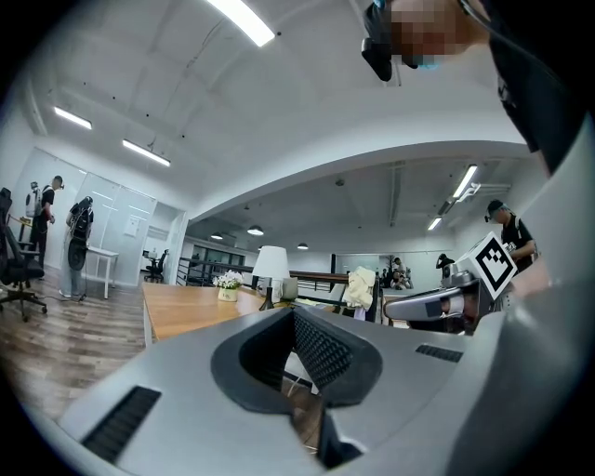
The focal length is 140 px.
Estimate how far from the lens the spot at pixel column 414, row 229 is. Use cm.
Depth: 475.1 centimeters.

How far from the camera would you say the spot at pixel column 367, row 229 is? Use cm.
562.3 centimeters.

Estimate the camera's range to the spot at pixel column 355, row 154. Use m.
I'd say 1.239 meters.

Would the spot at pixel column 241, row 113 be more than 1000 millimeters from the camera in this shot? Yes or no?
Yes.

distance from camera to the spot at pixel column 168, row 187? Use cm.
The camera is 289.5 centimeters from the spot at pixel column 168, row 187.

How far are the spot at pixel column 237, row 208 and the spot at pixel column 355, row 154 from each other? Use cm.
My estimate is 458.2 centimeters.

